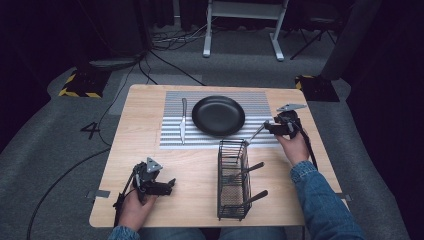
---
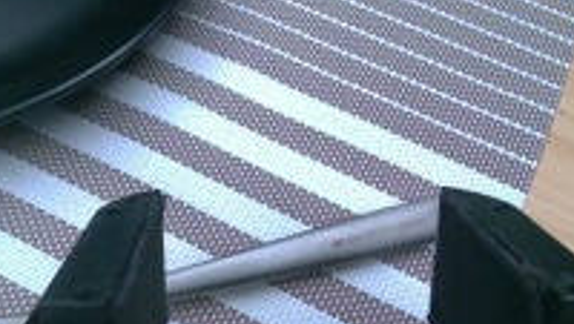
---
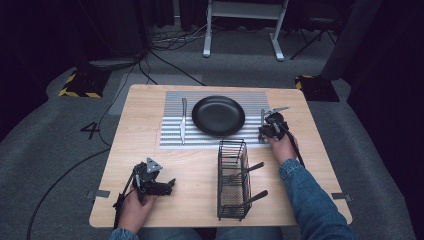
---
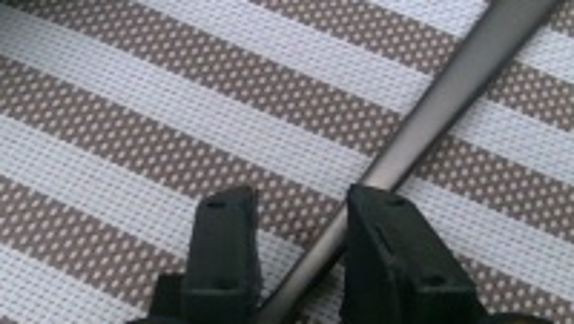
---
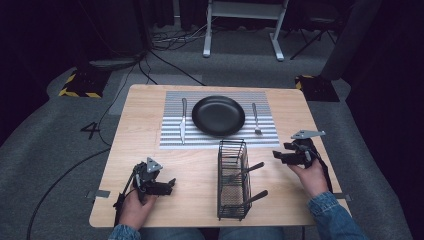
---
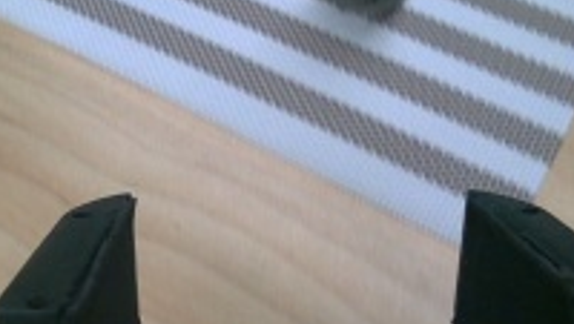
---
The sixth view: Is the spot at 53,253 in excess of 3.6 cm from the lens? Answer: yes
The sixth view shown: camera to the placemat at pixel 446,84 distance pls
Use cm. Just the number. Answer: 19.8
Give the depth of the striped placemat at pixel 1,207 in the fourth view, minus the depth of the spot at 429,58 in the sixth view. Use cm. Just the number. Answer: -9.1
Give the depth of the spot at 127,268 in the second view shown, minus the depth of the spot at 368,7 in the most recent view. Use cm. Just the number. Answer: -13.6
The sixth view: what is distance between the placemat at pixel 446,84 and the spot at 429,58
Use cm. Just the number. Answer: 1.1
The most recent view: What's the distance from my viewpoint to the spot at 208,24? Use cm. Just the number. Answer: 20.8
